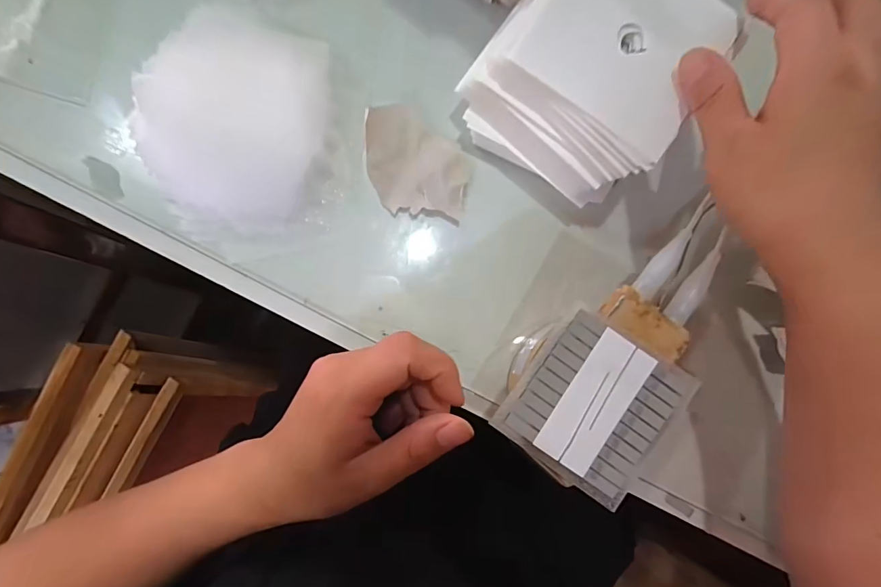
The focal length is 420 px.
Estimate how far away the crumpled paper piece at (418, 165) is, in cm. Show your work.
Edge pixels: (411, 108), (411, 216)
Physical span ~ 7.1 cm
Apparent span = 216 - 108 = 108 px
Distance = focal length * physical span / apparent span = 420 * 7.1 / 108 = 27.6 cm
